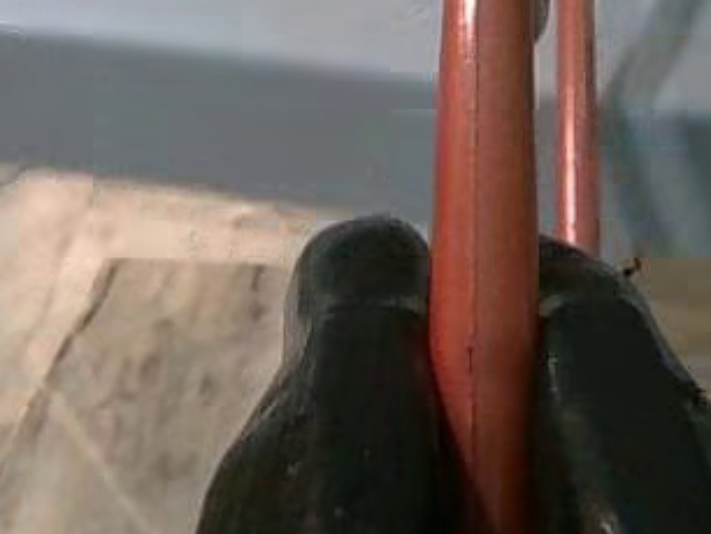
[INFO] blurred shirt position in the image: not in the image
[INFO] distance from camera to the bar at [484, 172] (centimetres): 7.4
